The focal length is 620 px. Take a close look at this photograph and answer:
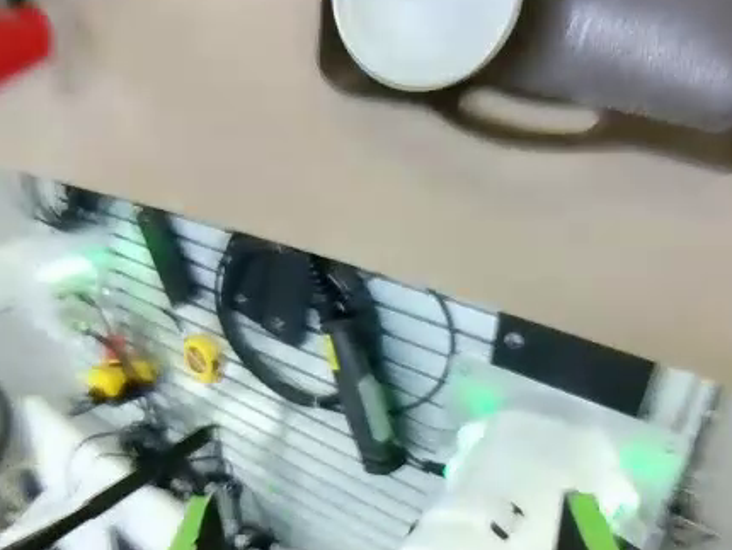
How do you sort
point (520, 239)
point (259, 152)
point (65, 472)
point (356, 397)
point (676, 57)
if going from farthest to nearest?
point (65, 472), point (356, 397), point (259, 152), point (520, 239), point (676, 57)

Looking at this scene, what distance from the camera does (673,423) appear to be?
0.487m

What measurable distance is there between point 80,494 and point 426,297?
78.8 centimetres

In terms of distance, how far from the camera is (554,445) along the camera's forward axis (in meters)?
0.510

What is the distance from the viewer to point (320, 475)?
0.778 metres

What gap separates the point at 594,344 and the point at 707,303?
192 millimetres

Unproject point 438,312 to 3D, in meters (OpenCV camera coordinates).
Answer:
(0.071, 0.037, 0.607)

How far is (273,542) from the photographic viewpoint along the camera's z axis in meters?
0.891

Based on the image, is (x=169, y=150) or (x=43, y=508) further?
(x=43, y=508)

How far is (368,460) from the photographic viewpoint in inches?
25.48

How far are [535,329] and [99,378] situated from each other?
0.673m

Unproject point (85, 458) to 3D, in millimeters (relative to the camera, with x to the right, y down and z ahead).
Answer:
(-510, 321, 1005)

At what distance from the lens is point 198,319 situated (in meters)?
0.826

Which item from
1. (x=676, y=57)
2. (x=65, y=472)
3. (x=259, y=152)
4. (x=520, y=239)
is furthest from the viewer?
(x=65, y=472)

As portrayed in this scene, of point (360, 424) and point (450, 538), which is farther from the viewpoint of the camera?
point (360, 424)

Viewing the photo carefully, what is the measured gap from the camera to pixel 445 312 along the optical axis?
0.600 m

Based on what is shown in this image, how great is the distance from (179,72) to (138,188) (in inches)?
5.34

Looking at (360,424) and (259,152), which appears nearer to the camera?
(259,152)

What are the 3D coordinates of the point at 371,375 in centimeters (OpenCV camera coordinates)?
(0.6, 10.4, 63.7)

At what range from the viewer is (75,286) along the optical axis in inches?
35.40

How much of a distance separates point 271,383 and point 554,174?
0.504 m

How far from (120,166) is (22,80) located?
23.8 cm

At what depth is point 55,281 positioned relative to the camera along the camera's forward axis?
0.872 metres
